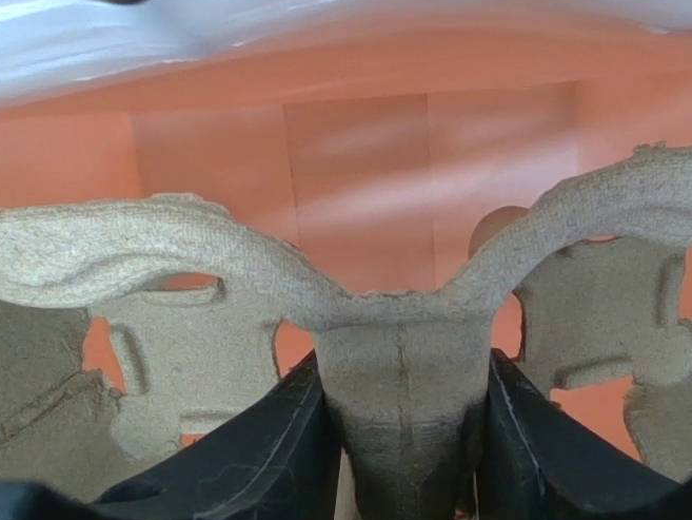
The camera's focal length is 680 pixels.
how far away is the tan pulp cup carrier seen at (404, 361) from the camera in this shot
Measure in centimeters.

10.5 cm

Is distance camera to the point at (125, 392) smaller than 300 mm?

Yes

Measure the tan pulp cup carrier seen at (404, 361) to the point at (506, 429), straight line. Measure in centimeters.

1.9 cm

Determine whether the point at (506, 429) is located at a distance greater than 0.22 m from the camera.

No

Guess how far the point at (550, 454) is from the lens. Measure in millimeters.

82 mm

